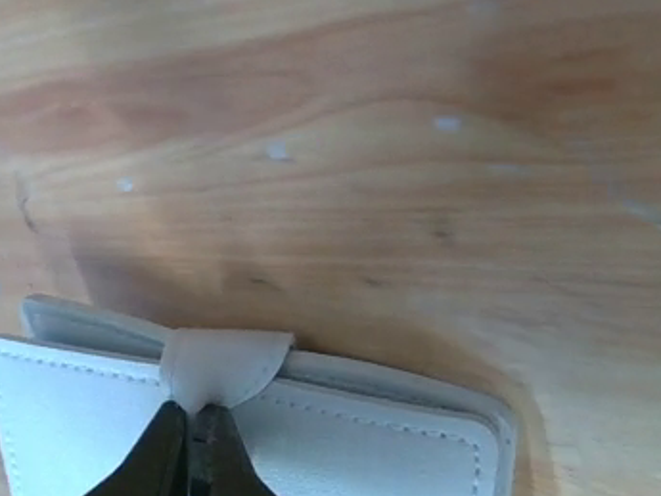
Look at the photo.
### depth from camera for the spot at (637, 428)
around 12 cm

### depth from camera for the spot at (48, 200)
around 17 cm

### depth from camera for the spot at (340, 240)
around 13 cm

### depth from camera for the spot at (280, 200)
around 13 cm

